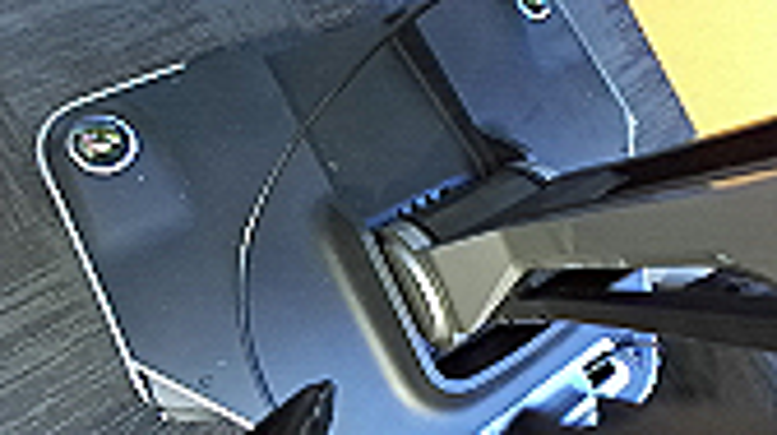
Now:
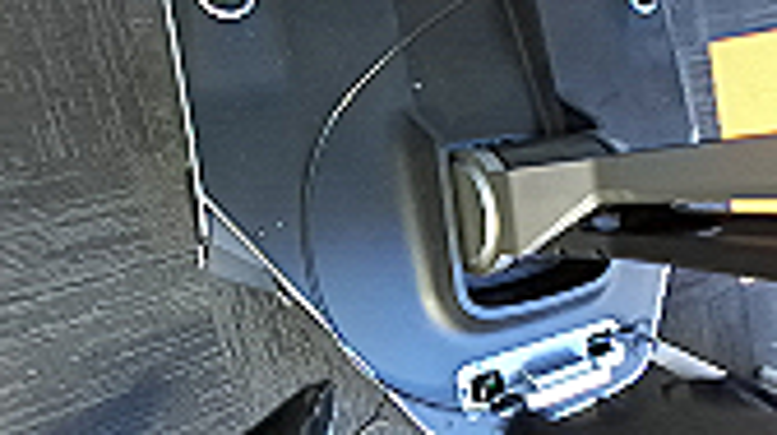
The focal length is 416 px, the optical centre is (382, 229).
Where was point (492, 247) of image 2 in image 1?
[443, 327]
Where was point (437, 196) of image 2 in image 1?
[377, 282]
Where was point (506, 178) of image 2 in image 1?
[430, 256]
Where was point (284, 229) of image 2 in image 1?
[228, 366]
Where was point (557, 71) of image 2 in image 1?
[470, 105]
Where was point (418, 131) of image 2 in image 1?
[341, 219]
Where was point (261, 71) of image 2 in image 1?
[162, 212]
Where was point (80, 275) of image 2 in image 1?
out of view
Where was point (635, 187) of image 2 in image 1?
[548, 257]
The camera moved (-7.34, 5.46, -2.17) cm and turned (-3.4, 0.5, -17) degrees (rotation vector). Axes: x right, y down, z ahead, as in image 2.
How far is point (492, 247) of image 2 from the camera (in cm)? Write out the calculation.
In image 1: (443, 327)
Lens distortion: small
Corrected for the turn = (443, 327) rotated by (3.4, -0.5, 17) degrees = (411, 314)
Disparity in x = 411 - 492 = -81 px
Pixels from centre = 411 - 382 = 29 px
Depth = (focal length * move right - pixels from centre * move ahead) / disparity = (416 * (-7.34) - 29 * (-2.17)) / (-81) = (-3053.44 - (-62.93)) / (-81) = -2990.51 / (-81) = 36.9 cm
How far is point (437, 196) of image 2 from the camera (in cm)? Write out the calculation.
In image 1: (377, 282)
Lens distortion: small
Corrected for the turn = (377, 282) rotated by (3.4, -0.5, 17) degrees = (362, 253)
Disparity in x = 362 - 437 = -75 px
Pixels from centre = 362 - 382 = -20 px
Depth = (focal length * move right - pixels from centre * move ahead) / disparity = (416 * (-7.34) - (-20) * (-2.17)) / (-75) = (-3053.44 - 43.4) / (-75) = -3096.84 / (-75) = 41.3 cm
